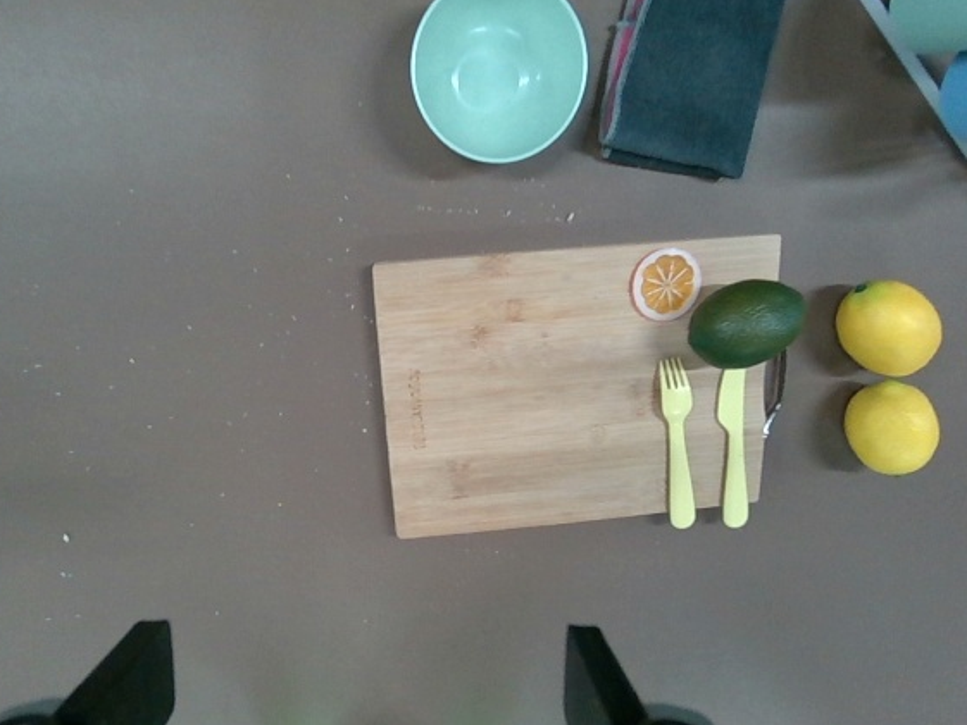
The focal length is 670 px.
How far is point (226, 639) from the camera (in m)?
0.617
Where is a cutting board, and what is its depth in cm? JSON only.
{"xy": [571, 386], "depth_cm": 55.4}
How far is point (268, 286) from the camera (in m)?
0.527
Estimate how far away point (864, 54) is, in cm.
50.7
